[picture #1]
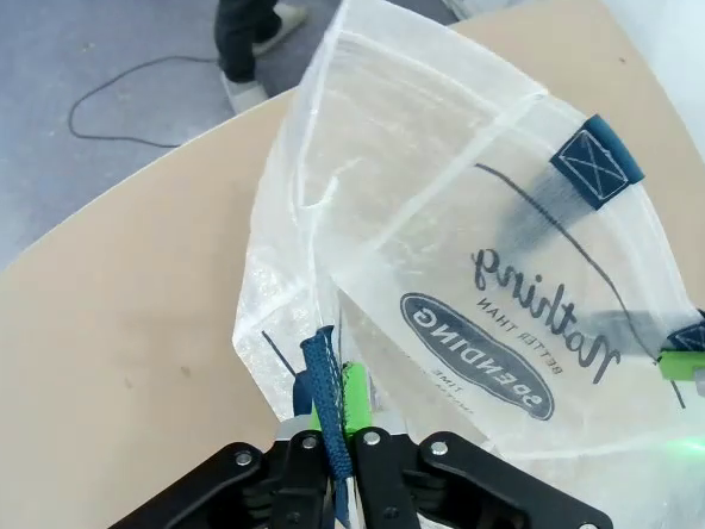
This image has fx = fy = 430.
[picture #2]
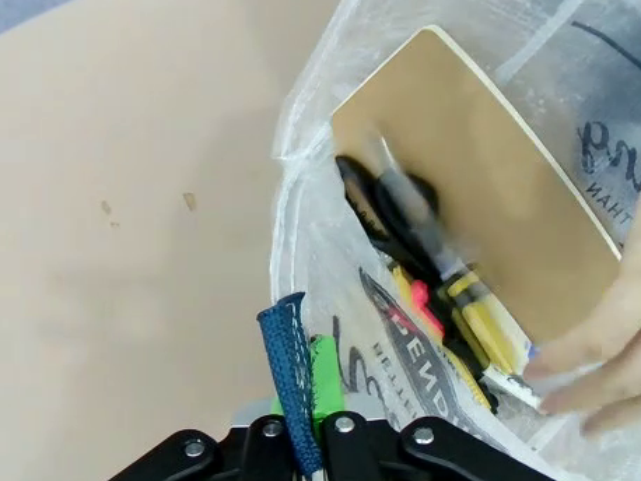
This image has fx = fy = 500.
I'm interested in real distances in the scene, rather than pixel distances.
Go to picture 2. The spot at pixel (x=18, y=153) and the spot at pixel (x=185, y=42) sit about 0.15 metres from each other.
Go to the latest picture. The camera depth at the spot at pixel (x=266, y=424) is 0.11 metres.
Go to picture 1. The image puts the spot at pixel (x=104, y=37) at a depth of 1.32 metres.
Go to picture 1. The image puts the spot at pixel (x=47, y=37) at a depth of 1.28 metres.
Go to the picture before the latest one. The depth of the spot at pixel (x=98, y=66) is 1.30 metres.
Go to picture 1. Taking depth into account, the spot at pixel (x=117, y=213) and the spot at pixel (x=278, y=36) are 1.35 metres apart.
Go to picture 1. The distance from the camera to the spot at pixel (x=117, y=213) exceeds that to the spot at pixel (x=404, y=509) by 0.30 metres.
